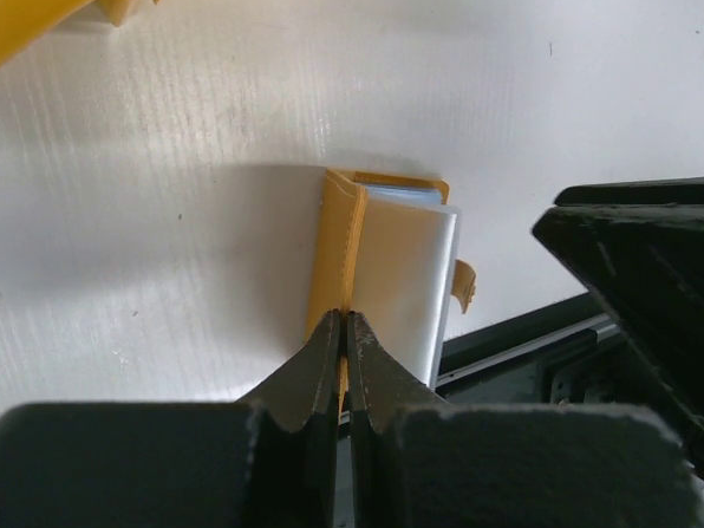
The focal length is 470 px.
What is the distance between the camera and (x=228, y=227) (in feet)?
0.664

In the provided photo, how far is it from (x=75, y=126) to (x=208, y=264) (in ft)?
0.237

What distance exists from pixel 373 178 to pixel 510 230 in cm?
10.9

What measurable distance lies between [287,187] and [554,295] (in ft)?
0.722

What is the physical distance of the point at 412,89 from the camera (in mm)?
230

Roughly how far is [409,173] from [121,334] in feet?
0.512

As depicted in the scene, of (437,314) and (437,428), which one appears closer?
(437,428)

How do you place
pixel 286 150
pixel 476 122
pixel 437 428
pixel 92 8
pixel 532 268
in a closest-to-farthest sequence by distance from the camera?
pixel 437 428
pixel 92 8
pixel 286 150
pixel 476 122
pixel 532 268

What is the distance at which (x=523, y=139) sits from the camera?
27.7 centimetres

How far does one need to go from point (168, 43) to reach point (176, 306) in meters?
0.105

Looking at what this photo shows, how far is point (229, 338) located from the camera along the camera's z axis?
0.217 m

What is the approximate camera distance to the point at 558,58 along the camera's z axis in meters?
0.273

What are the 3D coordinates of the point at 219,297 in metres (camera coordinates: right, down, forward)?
(-0.061, 0.015, 0.209)

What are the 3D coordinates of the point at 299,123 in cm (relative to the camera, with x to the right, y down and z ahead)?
(-2.4, -6.3, 20.6)

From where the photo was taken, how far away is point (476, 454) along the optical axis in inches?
1.22

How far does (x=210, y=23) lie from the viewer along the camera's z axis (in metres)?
0.178

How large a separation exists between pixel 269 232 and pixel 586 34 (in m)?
0.227

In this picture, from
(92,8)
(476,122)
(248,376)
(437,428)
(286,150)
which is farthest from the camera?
(476,122)

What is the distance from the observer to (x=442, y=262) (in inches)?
7.55

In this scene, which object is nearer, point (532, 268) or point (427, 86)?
point (427, 86)

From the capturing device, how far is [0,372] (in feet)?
0.573

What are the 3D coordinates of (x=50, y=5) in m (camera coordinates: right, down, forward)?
(-0.077, -0.066, 0.116)

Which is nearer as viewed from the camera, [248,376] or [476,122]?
[248,376]
